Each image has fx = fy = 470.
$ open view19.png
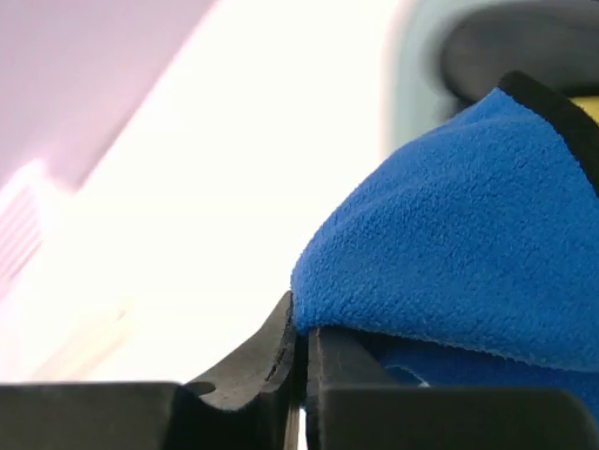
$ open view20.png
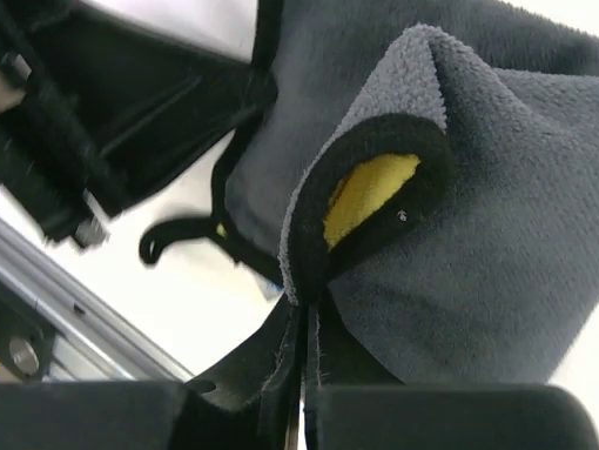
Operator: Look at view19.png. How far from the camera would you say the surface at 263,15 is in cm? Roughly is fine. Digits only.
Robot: 56
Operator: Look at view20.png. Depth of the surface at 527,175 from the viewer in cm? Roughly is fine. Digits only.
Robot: 13
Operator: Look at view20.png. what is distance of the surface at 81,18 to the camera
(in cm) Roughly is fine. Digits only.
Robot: 14
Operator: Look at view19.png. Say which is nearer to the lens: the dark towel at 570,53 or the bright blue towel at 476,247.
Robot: bright blue towel
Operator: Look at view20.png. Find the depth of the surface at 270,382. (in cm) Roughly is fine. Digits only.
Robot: 7
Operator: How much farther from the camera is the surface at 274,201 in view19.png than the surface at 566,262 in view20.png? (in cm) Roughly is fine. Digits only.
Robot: 38
